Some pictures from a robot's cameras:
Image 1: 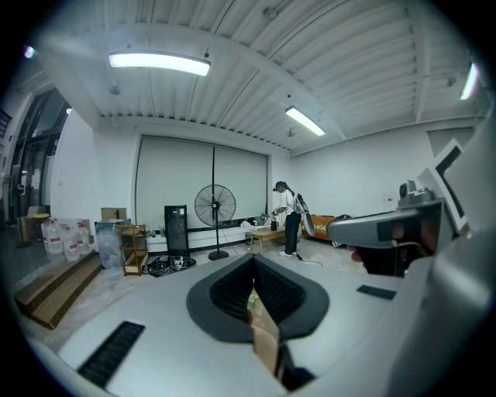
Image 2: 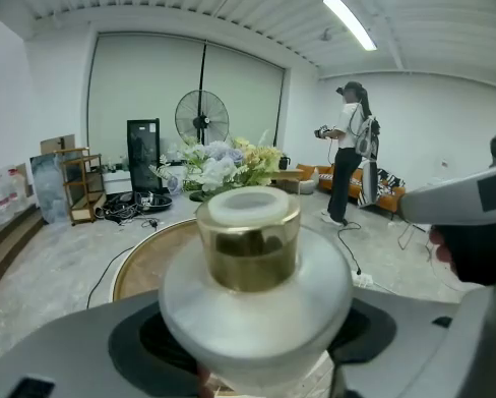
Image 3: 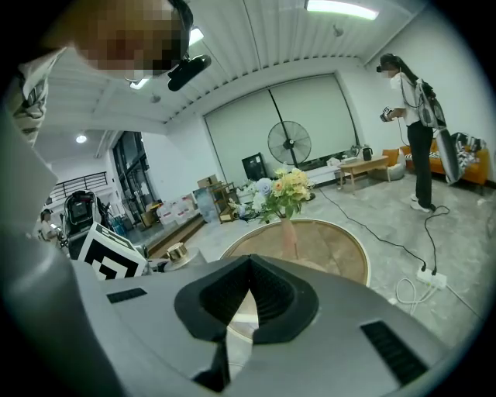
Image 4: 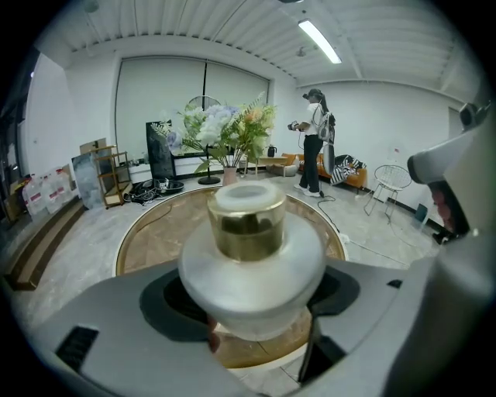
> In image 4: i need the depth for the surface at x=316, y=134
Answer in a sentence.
The depth is 1.36 m.
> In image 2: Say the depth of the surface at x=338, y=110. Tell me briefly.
Maybe 2.90 m.
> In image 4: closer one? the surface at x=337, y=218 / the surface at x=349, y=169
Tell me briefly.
Looks like the surface at x=337, y=218.
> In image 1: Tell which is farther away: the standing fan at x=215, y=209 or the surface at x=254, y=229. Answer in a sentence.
The surface at x=254, y=229 is further.
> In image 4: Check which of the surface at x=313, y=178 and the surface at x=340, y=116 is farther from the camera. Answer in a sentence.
The surface at x=340, y=116 sits farther back.
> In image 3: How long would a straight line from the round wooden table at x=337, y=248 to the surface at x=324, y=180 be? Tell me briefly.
~2.29 m
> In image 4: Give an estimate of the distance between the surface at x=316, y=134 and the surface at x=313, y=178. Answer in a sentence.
It comes to 0.62 m.
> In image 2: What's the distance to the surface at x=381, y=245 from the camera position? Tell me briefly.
1.21 m, roughly.
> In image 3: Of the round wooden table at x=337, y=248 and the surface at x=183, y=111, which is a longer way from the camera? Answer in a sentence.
The surface at x=183, y=111 is deeper.
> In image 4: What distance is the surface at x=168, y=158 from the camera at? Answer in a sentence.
That's 1.47 m.
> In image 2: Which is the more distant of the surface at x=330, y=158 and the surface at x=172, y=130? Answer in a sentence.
The surface at x=330, y=158 is deeper.
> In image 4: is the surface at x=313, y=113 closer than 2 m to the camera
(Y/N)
Y
